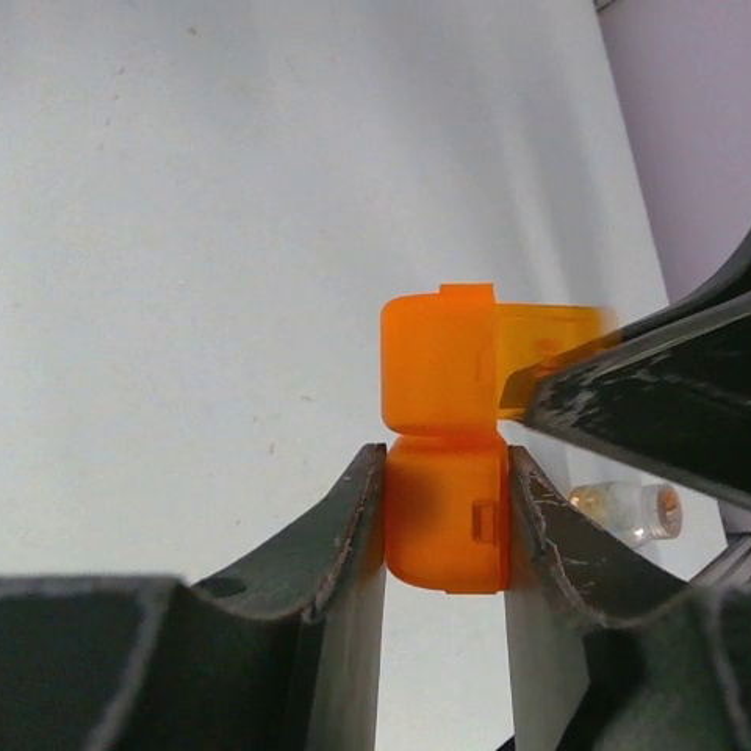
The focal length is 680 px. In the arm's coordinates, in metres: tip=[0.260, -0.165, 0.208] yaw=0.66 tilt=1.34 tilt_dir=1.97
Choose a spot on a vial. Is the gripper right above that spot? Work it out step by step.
Vial: pixel (636, 509)
Going straight down, the gripper lands at: (93, 535)
Error right in the image ~ 0.338 m
Error up in the image ~ 0.043 m
Image right, in the arm's axes = (cos(yaw), sin(yaw)) = (cos(0.66), sin(0.66)) = (0.790, 0.613)
Image up, in the arm's axes = (-sin(yaw), cos(yaw)) = (-0.613, 0.790)
Move = error right * image right + error up * image up = 0.338 * (0.790, 0.613) + 0.043 * (-0.613, 0.790) = (0.241, 0.241) m
Target = tip + move = (0.260, -0.165) + (0.241, 0.241) = (0.501, 0.076) m
Distance to move = sqrt(0.241**2 + 0.241**2) = 0.341 m
Lined up (within 0.02 m)? 0.341 >= 0.02, so no
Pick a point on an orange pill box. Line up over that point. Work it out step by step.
Orange pill box: pixel (460, 337)
Going straight down, the gripper lands at: (93, 535)
Error right in the image ~ -0.023 m (measured parallel to the ground, though from here the point appears right of the landing spot)
Error up in the image ~ 0.016 m
Image right, in the arm's axes = (cos(yaw), sin(yaw)) = (cos(0.66), sin(0.66)) = (0.790, 0.613)
Image up, in the arm's axes = (-sin(yaw), cos(yaw)) = (-0.613, 0.790)
Move = error right * image right + error up * image up = -0.023 * (0.790, 0.613) + 0.016 * (-0.613, 0.790) = (-0.028, -0.001) m
Target = tip + move = (0.260, -0.165) + (-0.028, -0.001) = (0.232, -0.166) m
Distance to move = sqrt((-0.028)**2 + (-0.001)**2) = 0.028 m
Already lined up (within 0.02 m)? 0.028 >= 0.02, so no
